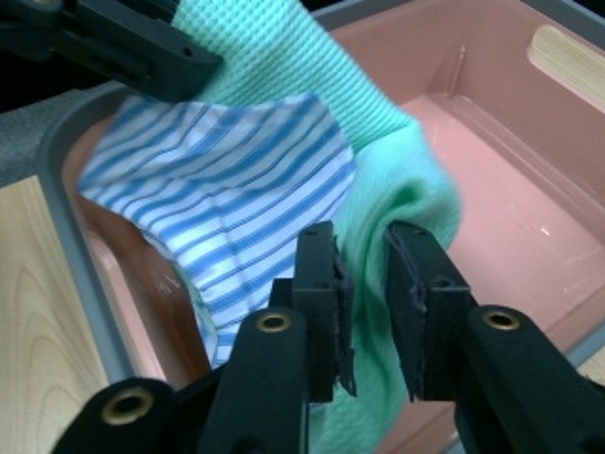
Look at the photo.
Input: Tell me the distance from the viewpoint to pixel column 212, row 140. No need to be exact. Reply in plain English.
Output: I'd say 5 inches.
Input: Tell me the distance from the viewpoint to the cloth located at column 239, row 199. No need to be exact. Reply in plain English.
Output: I'd say 5 inches.
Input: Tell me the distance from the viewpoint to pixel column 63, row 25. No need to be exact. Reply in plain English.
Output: I'd say 4 inches.
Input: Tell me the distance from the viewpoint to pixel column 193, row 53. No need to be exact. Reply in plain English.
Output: I'd say 4 inches.
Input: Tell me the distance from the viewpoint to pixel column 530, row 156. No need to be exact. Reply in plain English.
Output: I'd say 10 inches.
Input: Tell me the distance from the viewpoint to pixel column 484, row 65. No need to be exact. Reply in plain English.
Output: I'd say 11 inches.
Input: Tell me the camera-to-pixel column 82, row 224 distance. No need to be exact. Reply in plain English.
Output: That's 6 inches.
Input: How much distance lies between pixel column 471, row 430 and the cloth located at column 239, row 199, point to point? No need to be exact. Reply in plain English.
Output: roughly 4 inches
